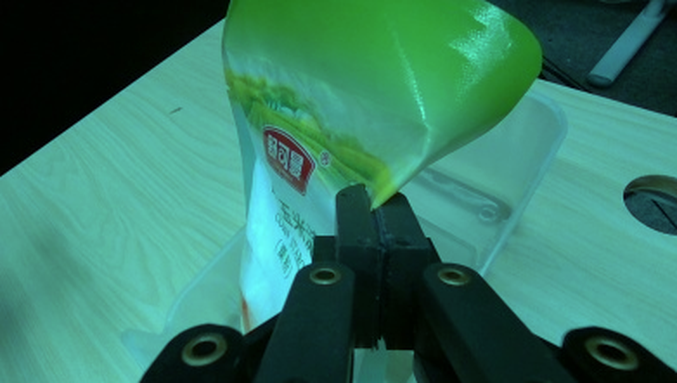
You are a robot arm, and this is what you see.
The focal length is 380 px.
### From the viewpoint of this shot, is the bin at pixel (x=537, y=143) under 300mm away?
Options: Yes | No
Yes

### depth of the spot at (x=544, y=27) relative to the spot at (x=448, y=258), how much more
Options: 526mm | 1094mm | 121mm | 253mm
1094mm

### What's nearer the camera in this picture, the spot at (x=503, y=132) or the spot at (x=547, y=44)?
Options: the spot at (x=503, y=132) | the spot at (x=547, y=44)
the spot at (x=503, y=132)

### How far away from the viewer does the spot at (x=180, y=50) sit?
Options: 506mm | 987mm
506mm

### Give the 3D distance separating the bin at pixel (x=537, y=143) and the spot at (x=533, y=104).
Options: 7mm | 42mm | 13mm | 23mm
23mm

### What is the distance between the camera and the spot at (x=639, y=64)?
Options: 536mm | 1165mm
1165mm

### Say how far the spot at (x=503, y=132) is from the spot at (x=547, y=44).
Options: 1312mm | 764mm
1312mm

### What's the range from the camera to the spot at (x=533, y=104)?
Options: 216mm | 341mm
216mm

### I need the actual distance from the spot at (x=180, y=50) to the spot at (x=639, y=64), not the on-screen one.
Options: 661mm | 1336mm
1336mm

